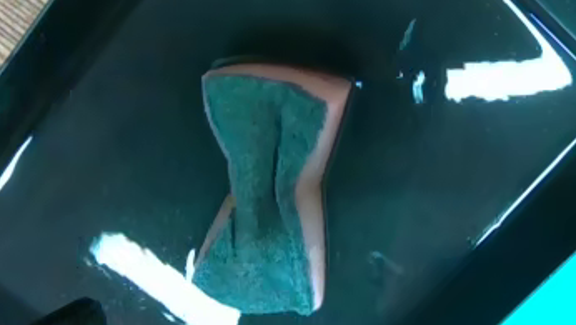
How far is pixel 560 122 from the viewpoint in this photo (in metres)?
0.205

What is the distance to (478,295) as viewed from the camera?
213 millimetres

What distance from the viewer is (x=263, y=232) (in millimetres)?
206

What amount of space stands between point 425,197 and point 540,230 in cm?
4.8

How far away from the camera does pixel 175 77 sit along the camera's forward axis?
0.221m

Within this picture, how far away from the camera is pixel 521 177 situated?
214 millimetres

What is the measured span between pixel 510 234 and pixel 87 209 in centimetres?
17.8

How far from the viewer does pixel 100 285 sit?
25.2 centimetres

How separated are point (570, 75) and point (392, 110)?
0.072m

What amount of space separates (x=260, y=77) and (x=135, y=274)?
0.367ft

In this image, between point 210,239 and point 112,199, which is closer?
point 210,239

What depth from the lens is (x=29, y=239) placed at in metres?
0.250

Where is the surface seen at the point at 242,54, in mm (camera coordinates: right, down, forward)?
(-17, -42, 215)

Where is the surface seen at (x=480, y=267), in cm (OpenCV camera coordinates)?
(8.1, 4.4, 22.1)

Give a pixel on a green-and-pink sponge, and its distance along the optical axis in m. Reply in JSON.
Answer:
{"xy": [265, 189], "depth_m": 0.202}

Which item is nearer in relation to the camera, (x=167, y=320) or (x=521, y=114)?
(x=521, y=114)

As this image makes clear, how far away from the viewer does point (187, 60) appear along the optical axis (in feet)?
0.718
